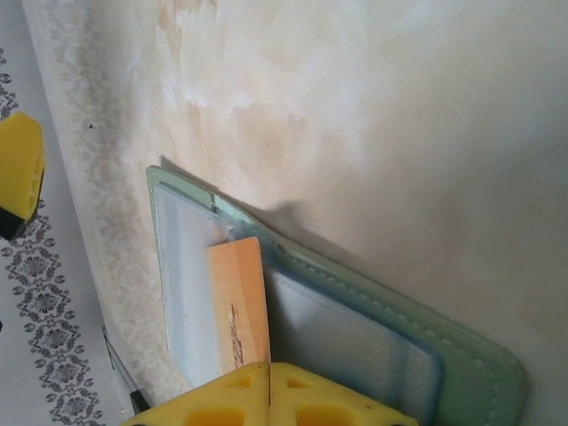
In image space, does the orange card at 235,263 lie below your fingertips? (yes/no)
No.

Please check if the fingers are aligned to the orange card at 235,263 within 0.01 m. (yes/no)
No.

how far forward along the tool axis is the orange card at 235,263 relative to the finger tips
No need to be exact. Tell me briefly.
About 0.03 m along the axis.

